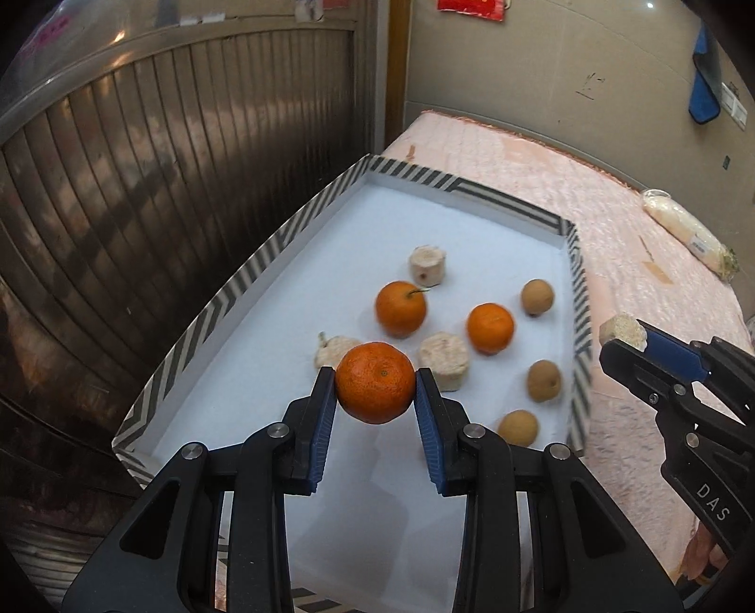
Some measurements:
Would rotating the camera to the left push the brown fruit at (543, 377) further from the centre of view?
=> Yes
Would moving the brown fruit at (543, 377) leftward in the camera view bring it horizontally closer to the orange at (376, 384)?
=> Yes
